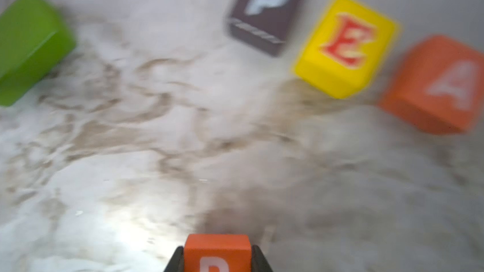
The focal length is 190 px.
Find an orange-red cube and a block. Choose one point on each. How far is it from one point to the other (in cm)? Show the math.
Orange-red cube: at (436, 95), depth ≈ 8.0 cm
Block: at (354, 36), depth ≈ 8.1 cm
Difference across the image ≈ 4.1 cm
Depth difference = 8.1 − 8.0 = 0.1 cm
Distance = √(difference across the image² + depth difference²) = √(4.1² + 0.1²) = 4.1 cm
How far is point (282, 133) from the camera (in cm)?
10.3
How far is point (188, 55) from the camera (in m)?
0.11
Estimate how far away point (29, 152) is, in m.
0.12
